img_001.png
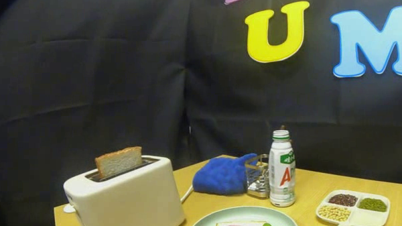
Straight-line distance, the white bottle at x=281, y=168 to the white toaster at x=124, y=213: 35 cm.
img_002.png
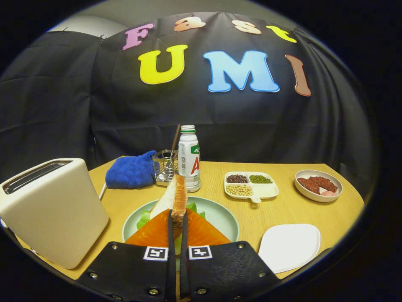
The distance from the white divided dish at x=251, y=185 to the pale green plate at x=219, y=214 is 17 cm.
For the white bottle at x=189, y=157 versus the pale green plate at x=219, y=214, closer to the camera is the pale green plate.
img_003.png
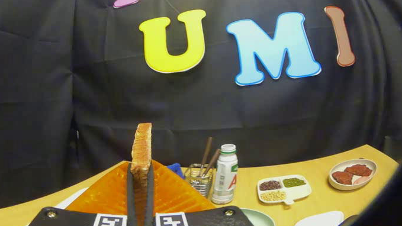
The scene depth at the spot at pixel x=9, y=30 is 46 cm.
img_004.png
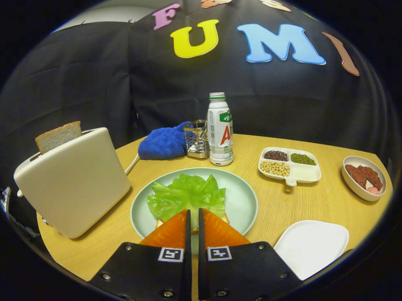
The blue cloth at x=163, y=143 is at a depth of 43 cm.
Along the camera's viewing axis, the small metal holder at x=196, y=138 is 41 cm out.
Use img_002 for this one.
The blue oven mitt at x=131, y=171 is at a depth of 39 cm.
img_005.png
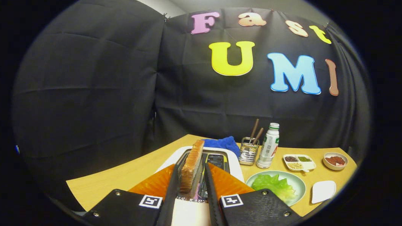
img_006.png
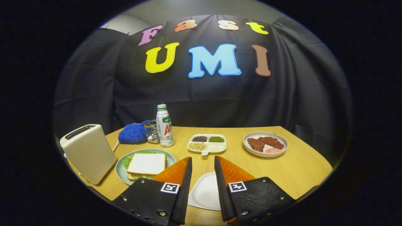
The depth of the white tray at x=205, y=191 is 18 cm.
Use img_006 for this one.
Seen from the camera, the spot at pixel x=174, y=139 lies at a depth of 50 cm.
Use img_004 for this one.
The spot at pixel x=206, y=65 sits 57 cm from the camera.
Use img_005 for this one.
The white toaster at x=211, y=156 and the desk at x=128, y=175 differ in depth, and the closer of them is the white toaster.
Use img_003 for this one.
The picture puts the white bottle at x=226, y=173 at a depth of 47 cm.
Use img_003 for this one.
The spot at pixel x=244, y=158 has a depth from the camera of 78 cm.
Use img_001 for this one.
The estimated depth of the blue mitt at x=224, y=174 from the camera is 60 cm.
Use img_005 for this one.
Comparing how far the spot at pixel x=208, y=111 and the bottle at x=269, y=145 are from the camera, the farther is the spot at pixel x=208, y=111.
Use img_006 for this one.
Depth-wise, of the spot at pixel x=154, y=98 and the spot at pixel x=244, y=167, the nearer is the spot at pixel x=244, y=167.
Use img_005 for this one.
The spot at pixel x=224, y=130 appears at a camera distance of 80 cm.
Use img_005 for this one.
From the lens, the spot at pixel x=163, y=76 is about 97 cm away.
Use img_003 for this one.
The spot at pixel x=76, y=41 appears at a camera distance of 89 cm.
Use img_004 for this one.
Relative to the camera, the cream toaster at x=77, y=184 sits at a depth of 15 cm.
